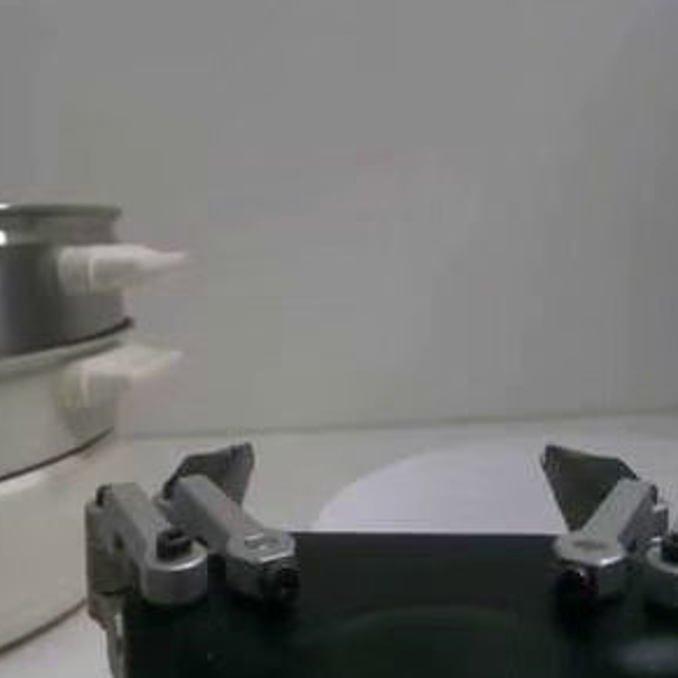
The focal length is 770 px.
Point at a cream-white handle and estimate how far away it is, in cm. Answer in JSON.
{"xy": [94, 266], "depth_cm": 39.3}
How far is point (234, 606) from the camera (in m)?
0.141
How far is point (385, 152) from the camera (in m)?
0.755
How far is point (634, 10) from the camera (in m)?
0.745
